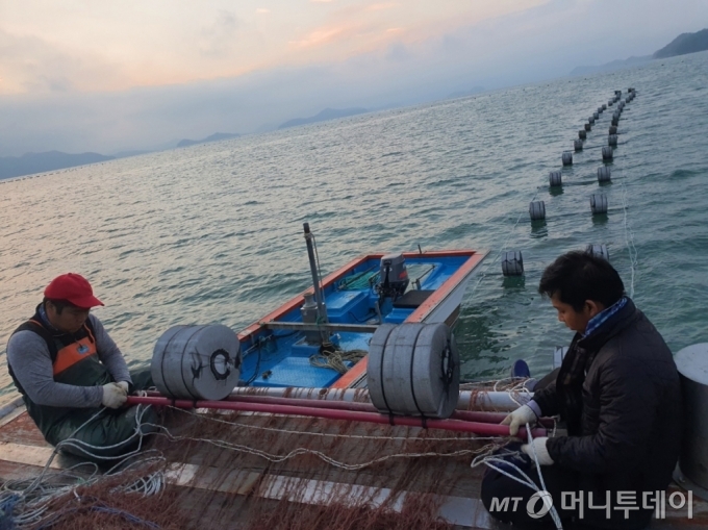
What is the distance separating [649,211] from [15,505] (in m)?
16.9

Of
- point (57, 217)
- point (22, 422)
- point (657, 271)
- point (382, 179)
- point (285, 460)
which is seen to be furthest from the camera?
point (57, 217)

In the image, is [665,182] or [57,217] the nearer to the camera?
[665,182]

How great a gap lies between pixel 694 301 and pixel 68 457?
33.1ft

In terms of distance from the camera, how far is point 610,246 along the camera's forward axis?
539 inches

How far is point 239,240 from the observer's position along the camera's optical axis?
21812 mm

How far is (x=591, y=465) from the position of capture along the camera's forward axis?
8.57 ft

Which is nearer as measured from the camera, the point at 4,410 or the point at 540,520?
the point at 540,520

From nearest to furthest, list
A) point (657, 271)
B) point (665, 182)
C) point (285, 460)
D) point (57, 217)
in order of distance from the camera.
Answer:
point (285, 460) → point (657, 271) → point (665, 182) → point (57, 217)

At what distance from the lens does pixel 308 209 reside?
1035 inches

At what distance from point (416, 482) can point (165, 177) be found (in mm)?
74693

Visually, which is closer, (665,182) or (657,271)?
(657,271)

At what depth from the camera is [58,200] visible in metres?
63.0

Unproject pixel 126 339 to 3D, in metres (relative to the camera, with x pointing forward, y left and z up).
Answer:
(13.31, 5.68, -1.87)

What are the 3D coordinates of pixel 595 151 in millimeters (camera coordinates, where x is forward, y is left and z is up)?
(29641, -13398, 6308)

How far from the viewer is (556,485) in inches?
114

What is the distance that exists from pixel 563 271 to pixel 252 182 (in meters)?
42.6

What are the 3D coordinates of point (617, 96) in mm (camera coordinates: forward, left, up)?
(62656, -31013, 19819)

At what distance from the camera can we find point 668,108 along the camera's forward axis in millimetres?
40875

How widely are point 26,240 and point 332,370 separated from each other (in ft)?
108

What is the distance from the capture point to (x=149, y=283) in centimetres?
1766

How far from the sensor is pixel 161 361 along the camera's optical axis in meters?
4.30

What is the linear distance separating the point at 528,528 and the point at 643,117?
1724 inches
